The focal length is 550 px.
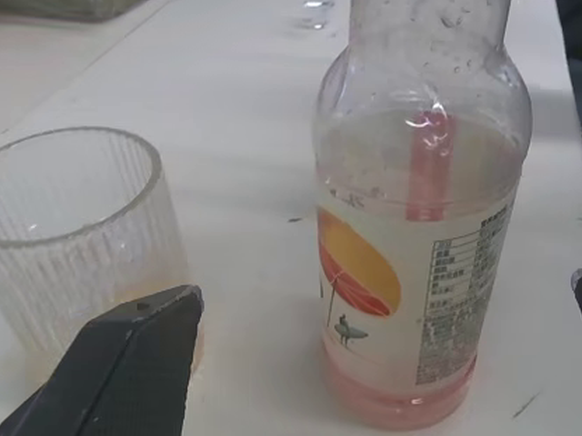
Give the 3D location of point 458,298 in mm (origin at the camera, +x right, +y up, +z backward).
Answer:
(51, -24, -164)

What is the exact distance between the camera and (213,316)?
0.26 meters

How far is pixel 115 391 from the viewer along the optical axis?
2.64 inches

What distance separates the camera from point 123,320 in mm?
79

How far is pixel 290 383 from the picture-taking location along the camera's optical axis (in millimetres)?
226

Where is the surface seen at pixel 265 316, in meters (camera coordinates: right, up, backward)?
(-0.012, -0.046, -0.256)

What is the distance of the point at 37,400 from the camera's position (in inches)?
2.56

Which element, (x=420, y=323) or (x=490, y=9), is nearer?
(x=490, y=9)

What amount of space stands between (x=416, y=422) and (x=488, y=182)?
103 millimetres

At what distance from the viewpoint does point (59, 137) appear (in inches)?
8.36

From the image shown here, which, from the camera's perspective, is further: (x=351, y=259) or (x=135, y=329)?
(x=351, y=259)

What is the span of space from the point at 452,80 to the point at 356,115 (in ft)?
0.09

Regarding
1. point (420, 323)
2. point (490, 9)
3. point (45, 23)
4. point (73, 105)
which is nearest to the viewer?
point (490, 9)

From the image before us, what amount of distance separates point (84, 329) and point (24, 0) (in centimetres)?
55.8

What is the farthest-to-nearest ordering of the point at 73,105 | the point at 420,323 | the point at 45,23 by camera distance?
1. the point at 45,23
2. the point at 73,105
3. the point at 420,323

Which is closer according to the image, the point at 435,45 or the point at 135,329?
the point at 135,329

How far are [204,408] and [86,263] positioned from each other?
0.08 meters

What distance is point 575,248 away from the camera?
0.27 m

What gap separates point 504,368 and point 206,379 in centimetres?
12.4

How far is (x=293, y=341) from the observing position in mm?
243

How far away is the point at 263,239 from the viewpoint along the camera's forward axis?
296 mm

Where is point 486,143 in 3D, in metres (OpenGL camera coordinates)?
(0.051, 0.019, -0.141)

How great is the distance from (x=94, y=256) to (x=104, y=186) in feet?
0.17
